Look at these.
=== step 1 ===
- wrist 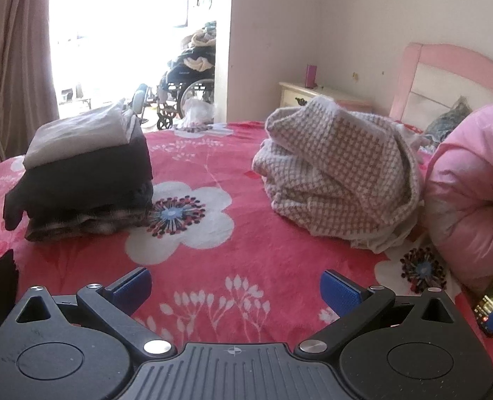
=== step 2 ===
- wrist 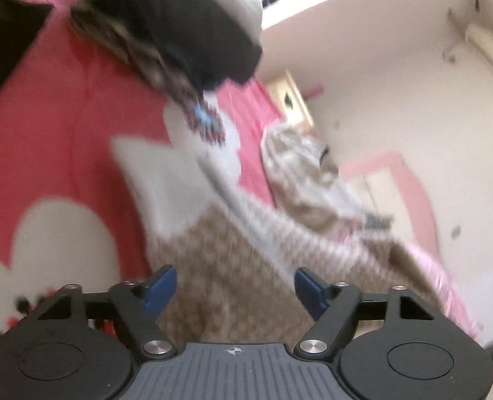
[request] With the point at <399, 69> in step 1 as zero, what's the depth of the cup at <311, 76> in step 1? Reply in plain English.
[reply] From the camera, the cup at <311, 76> in step 1 is more distant than the point at <399, 69> in step 1 by 27.7cm.
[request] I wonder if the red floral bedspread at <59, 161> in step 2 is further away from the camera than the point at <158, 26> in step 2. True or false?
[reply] False
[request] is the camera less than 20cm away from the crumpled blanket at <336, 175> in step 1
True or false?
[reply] False
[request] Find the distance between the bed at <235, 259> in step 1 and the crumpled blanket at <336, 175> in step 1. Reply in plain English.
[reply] The straight-line distance between the bed at <235, 259> in step 1 and the crumpled blanket at <336, 175> in step 1 is 21.2cm.
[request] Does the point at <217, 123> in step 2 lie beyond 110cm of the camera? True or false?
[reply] False
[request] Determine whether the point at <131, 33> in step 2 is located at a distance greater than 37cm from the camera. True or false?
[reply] False
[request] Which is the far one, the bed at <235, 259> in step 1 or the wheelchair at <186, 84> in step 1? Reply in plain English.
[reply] From the camera's viewpoint, the farther of the bed at <235, 259> in step 1 and the wheelchair at <186, 84> in step 1 is the wheelchair.
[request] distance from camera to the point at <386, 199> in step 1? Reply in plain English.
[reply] The range from the camera to the point at <386, 199> in step 1 is 37.8cm.
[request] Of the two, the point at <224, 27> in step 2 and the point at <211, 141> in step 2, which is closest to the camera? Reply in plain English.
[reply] For the point at <224, 27> in step 2 versus the point at <211, 141> in step 2, closer to the camera is the point at <224, 27> in step 2.
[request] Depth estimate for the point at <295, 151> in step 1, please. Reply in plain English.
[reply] The point at <295, 151> in step 1 appears at a camera distance of 46.9cm.
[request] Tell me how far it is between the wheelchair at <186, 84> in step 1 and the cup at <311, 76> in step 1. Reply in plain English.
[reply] A straight line from the wheelchair at <186, 84> in step 1 to the cup at <311, 76> in step 1 would be 105.5cm long.
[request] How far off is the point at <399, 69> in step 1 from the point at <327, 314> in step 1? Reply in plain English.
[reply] The segment joining the point at <327, 314> in step 1 and the point at <399, 69> in step 1 has a length of 157.4cm.
